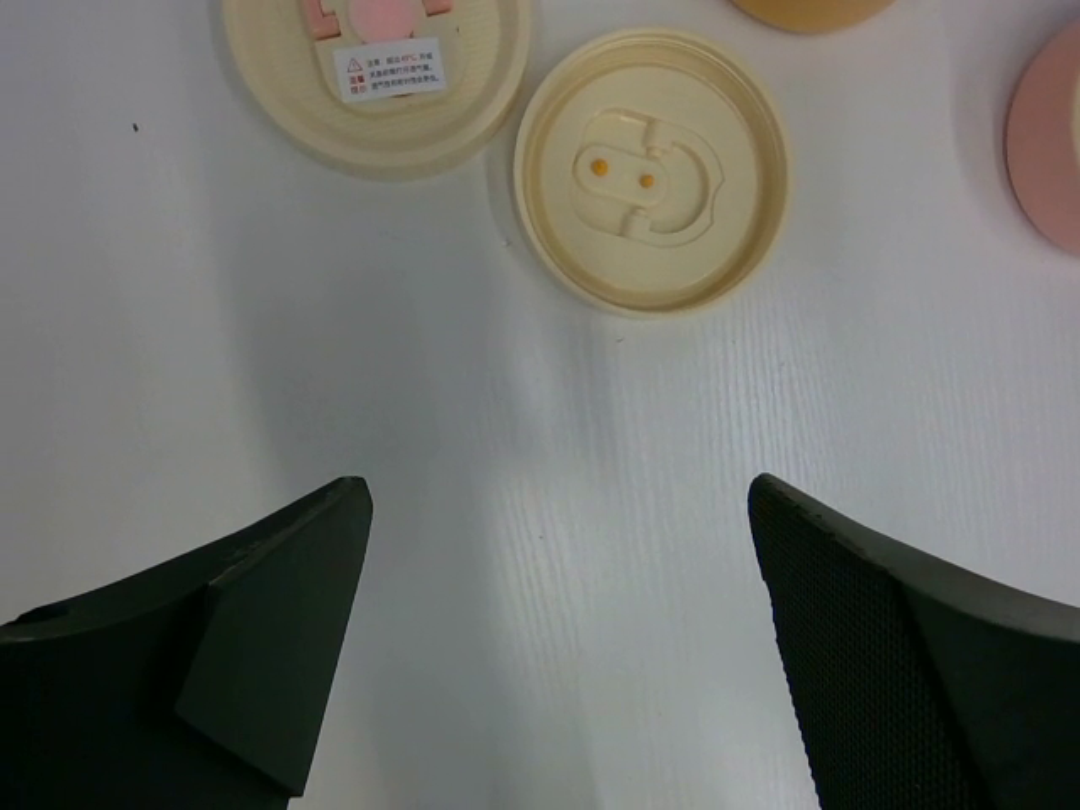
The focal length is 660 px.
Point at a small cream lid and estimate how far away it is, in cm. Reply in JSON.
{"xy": [650, 161], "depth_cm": 27.6}
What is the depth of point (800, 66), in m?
0.286
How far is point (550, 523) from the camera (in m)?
0.289
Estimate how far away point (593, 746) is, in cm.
30.1
